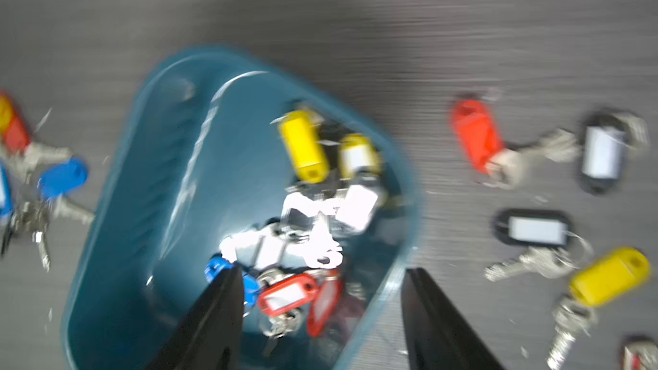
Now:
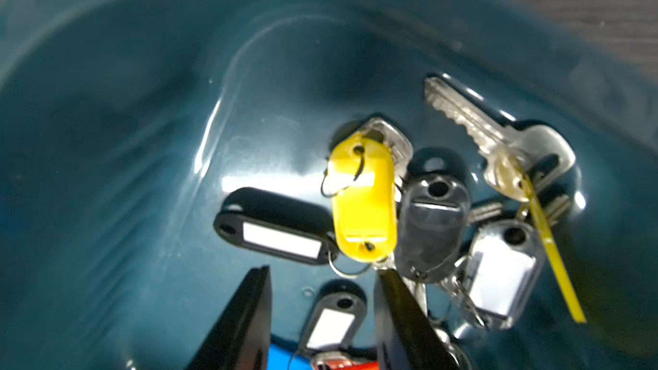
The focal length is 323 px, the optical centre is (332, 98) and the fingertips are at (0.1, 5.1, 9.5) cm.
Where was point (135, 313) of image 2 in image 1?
[162, 249]
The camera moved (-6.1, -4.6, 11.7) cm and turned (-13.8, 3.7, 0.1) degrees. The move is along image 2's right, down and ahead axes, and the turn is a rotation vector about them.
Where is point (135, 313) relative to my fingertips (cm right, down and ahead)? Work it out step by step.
Match in image 1: (162, 249)
Lens distortion: small
Corrected for the turn = (162, 249) rotated by (13.8, -3.7, -0.1) degrees = (149, 166)
Shift in y = 166 - 313 = -147 px
Pixels from centre = 166 - 98 = 68 px
Depth = (focal length * move down - pixels from centre * move ahead) / shift = (323 * (-4.6) - 68 * 11.7) / (-147) = (-1485.8 - 795.6) / (-147) = -2281.4 / (-147) = 15.5 cm
Right of the camera ~ -9.5 cm
Down from the camera ~ 9.6 cm
Offset = (right, down, depth) - fingertips = (-9.5, 9.6, 15.5) - (0.1, 5.1, 9.5) = (-9.6, 4.5, 6.0) cm
Between the fingers? no
